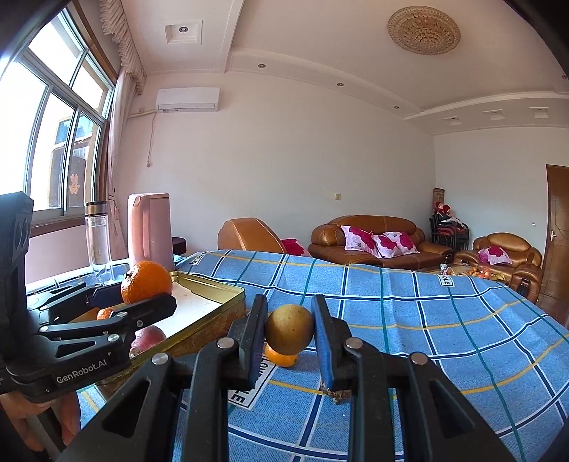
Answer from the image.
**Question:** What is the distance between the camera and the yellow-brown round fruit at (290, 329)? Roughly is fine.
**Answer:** Looks like 10 cm.

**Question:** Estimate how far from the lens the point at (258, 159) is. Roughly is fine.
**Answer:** I'd estimate 255 cm.

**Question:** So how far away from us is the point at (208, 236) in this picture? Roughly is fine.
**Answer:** Somewhere near 251 cm.

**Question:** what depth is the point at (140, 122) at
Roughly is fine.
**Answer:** Estimated at 192 cm.

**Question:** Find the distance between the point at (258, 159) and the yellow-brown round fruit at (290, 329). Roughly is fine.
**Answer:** Around 270 cm.

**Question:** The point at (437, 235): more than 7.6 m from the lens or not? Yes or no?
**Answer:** No.

